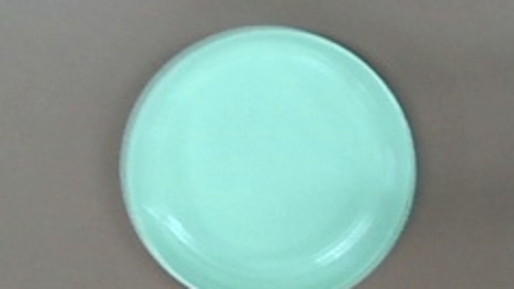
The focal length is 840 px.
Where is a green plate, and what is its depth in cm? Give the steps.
Position in the image: (266, 154)
Edges: (122, 168), (413, 168)
Apparent span = 413 - 122 = 291 px
Real span ≈ 20.1 cm
Distance from the camera = focal length · real span / apparent span = 840 · 20.1 / 291 = 58.0 cm
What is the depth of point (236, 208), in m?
0.605
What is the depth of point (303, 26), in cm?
58.4
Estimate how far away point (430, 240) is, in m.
0.620
